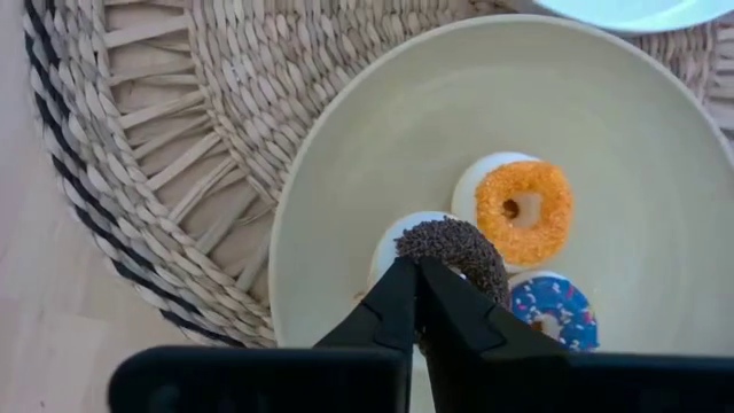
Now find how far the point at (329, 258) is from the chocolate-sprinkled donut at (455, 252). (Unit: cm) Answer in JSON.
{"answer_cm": 5.6}

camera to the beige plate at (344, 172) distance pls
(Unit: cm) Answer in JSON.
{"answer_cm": 15.1}

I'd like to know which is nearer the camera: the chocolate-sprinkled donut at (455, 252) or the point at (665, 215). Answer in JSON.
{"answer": "chocolate-sprinkled donut at (455, 252)"}

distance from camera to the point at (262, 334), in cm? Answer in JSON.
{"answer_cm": 15.9}

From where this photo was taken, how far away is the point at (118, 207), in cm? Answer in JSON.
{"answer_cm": 15.3}

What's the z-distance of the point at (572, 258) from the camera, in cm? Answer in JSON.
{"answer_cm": 17.3}

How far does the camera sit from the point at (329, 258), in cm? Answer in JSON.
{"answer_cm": 14.9}

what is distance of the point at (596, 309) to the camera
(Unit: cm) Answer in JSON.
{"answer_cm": 17.4}

